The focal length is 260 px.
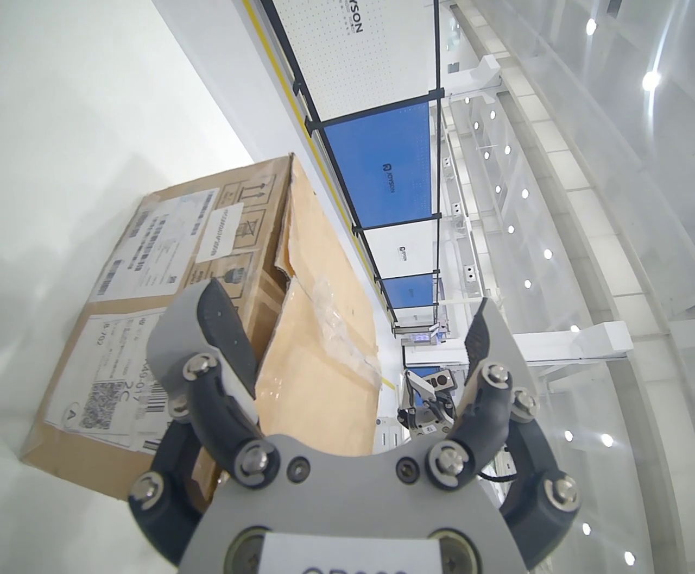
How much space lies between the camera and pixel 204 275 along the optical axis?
0.18 meters

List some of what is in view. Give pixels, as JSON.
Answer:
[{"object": "tape", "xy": [327, 297]}, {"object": "box", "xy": [320, 359]}]

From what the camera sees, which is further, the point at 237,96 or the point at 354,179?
the point at 354,179

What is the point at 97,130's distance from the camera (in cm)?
20.8

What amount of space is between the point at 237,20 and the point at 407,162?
1722 millimetres

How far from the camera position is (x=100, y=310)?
0.620 ft

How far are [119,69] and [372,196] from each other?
2902 mm

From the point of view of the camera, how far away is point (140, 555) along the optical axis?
0.20m

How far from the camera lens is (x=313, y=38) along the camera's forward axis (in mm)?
1699

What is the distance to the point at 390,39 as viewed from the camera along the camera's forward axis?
1.70 m

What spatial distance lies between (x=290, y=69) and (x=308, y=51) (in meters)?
0.22

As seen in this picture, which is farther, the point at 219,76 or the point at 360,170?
the point at 360,170

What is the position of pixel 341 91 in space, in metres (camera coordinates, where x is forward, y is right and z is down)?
(2.005, -0.102, -1.548)

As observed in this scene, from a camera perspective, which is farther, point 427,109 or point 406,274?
point 406,274

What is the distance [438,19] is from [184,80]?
6.920ft

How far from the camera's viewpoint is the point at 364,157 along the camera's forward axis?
99.37 inches

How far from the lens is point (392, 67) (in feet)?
6.05

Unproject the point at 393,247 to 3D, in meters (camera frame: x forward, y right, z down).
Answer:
(3.747, 0.567, -0.566)
